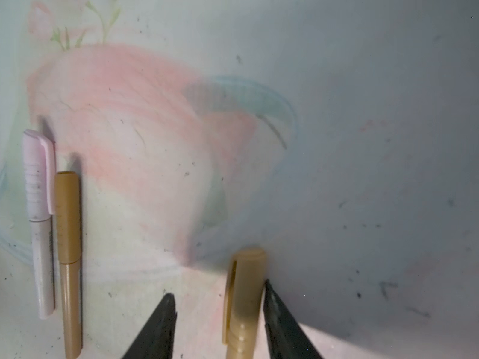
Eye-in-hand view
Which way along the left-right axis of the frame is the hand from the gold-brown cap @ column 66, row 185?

right

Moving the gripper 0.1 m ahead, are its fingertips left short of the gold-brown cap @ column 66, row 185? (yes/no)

No

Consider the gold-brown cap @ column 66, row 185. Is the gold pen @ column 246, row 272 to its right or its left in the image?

right

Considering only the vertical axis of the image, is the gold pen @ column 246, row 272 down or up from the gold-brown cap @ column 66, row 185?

down

